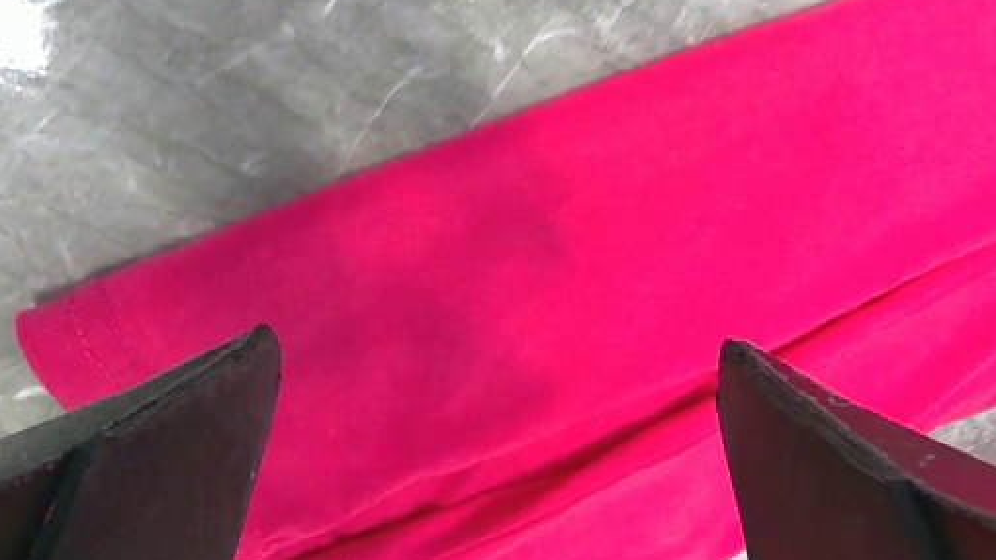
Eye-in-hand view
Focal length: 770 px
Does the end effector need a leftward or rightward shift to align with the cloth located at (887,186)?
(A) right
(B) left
(A) right

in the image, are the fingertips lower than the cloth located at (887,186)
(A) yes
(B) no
(A) yes

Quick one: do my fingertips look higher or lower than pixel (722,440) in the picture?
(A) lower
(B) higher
(B) higher

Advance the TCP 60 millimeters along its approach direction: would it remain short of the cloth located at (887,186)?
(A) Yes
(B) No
(A) Yes

